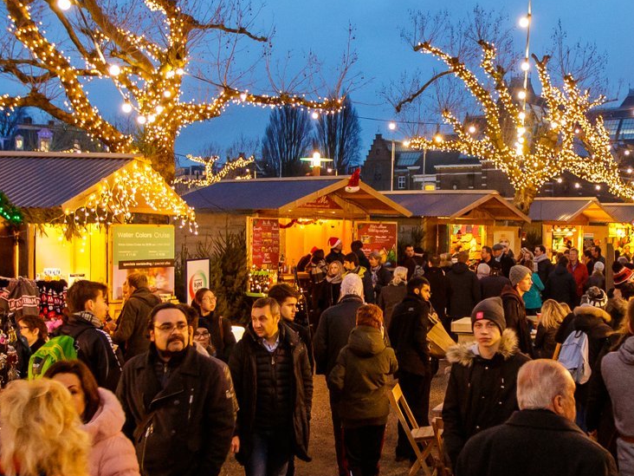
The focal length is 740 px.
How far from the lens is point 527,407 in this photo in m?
2.59

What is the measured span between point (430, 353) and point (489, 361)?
264 cm

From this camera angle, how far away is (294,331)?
5270mm

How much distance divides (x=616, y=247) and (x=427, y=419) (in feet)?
79.7

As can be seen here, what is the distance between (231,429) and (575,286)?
9.50 meters

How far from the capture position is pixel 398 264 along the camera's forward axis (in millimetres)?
17899

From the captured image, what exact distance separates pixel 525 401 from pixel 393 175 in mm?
39877

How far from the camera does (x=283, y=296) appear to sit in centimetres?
528

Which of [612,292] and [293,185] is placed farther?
[293,185]

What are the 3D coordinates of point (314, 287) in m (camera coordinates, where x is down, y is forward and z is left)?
(0.90, 13.86, -0.08)

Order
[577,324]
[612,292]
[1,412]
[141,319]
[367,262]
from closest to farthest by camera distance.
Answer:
[1,412] < [577,324] < [141,319] < [612,292] < [367,262]

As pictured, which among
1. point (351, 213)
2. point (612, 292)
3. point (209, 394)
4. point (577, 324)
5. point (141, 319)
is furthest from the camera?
point (351, 213)

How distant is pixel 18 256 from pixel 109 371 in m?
5.25

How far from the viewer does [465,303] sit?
9.97 metres

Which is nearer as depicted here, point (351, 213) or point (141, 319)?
point (141, 319)

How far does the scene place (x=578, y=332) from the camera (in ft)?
18.9

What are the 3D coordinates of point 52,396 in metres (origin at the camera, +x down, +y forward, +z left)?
(0.50, 2.62, 0.80)

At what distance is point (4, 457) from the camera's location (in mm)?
2641

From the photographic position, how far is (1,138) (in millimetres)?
48515

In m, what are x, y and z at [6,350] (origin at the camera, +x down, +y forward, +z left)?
(0.92, 6.85, 2.43)

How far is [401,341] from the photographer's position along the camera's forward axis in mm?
6527

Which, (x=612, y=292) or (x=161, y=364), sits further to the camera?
(x=612, y=292)

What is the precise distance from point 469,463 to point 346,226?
69.9 ft
